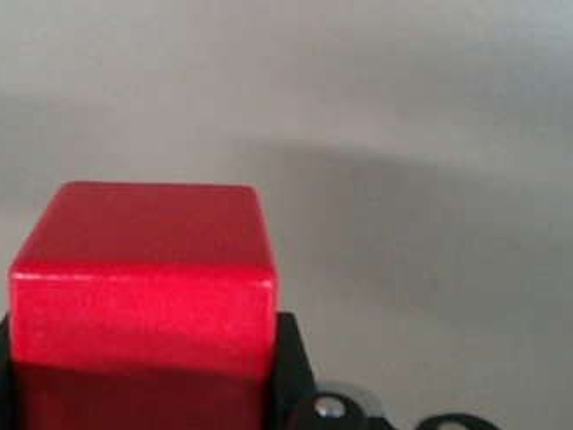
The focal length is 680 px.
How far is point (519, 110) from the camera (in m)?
0.28
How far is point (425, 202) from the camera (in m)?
0.29
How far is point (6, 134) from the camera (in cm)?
31.2
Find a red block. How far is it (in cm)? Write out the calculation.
Location: (141, 284)
Endpoints: (10, 331), (271, 341)
Apparent size = sqrt((271 - 10)^2 + (341 - 331)^2) = 261 px
Real size: about 4.9 cm
Depth = focal length * real size / apparent size = 680 * 4.9 / 261 = 12.8 cm
